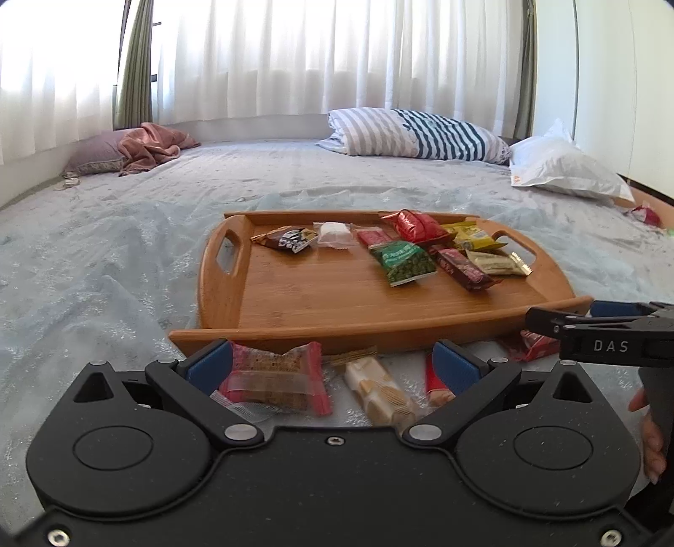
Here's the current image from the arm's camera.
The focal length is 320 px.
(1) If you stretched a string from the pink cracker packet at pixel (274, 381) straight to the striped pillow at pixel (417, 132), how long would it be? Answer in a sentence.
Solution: The distance of the pink cracker packet at pixel (274, 381) from the striped pillow at pixel (417, 132) is about 1.327 meters.
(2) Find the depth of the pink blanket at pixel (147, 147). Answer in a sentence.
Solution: The camera depth at the pink blanket at pixel (147, 147) is 0.924 meters.
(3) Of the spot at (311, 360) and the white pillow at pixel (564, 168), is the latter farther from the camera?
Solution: Yep
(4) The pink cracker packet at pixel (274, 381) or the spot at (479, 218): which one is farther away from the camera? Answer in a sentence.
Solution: Checking the pink cracker packet at pixel (274, 381) against the spot at (479, 218), the farther from the camera turns out to be the spot at (479, 218).
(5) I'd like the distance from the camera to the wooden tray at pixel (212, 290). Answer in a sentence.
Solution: The camera is separated from the wooden tray at pixel (212, 290) by 0.227 meters.
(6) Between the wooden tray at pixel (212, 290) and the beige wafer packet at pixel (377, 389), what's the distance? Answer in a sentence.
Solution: The direct distance between the wooden tray at pixel (212, 290) and the beige wafer packet at pixel (377, 389) works out to 0.141 meters.
